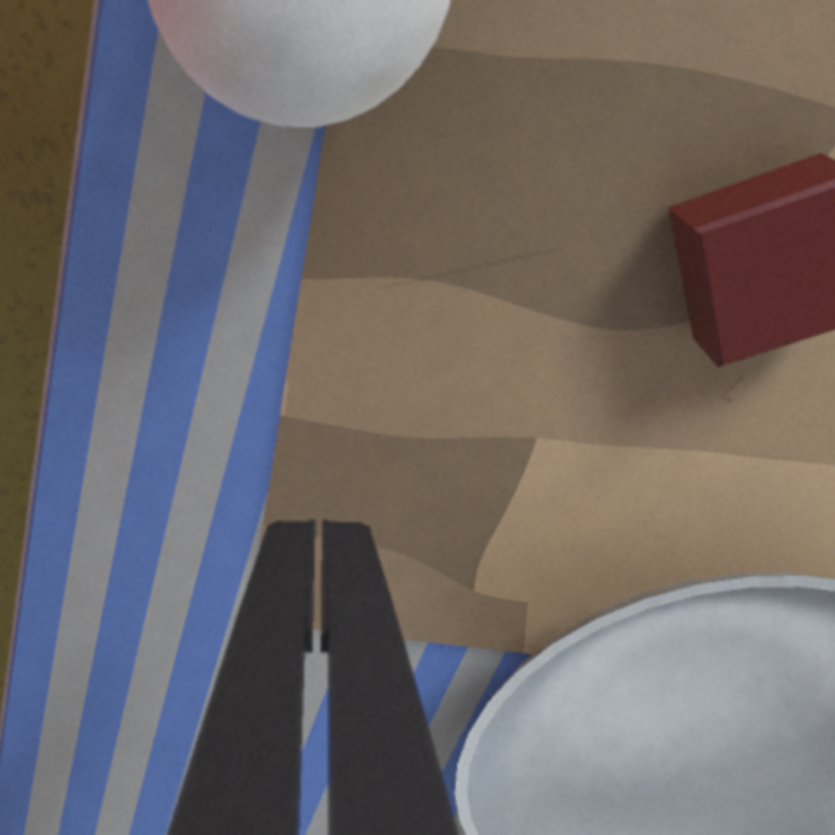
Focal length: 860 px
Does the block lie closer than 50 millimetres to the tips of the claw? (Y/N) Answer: N
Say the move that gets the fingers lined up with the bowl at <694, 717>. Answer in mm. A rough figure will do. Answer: Right by 102 millimetres and down by 106 millimetres
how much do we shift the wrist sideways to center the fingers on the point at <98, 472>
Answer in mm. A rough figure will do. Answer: Left by 52 millimetres
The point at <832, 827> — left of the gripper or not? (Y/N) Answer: N
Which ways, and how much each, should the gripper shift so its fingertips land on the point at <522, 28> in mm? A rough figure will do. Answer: Right by 36 millimetres, up by 67 millimetres and forward by 57 millimetres
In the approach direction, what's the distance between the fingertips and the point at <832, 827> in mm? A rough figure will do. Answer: Around 38 millimetres
